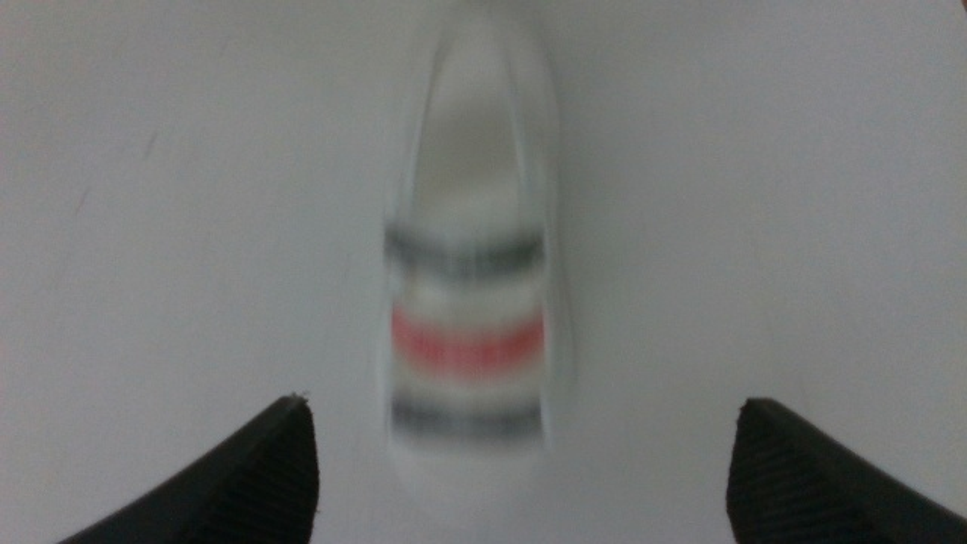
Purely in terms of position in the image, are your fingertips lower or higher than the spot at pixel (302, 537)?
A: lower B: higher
B: higher
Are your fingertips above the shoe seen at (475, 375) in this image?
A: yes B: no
B: no
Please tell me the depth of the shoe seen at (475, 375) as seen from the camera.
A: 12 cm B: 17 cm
B: 17 cm
